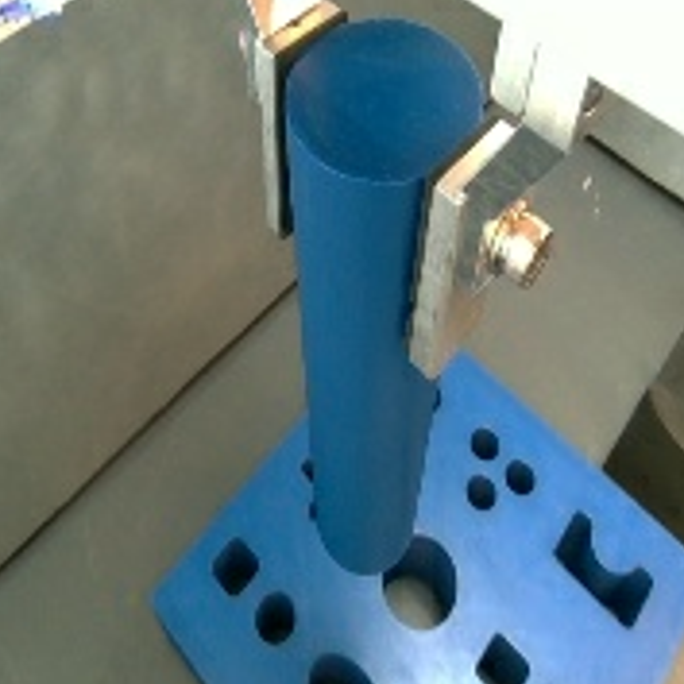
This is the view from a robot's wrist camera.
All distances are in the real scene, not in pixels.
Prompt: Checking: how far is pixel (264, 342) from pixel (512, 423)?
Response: About 20 centimetres.

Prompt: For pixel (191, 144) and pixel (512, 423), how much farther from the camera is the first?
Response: Approximately 6 centimetres.

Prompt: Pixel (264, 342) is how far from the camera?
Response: Its depth is about 48 centimetres.

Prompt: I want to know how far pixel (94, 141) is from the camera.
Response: Its depth is about 41 centimetres.

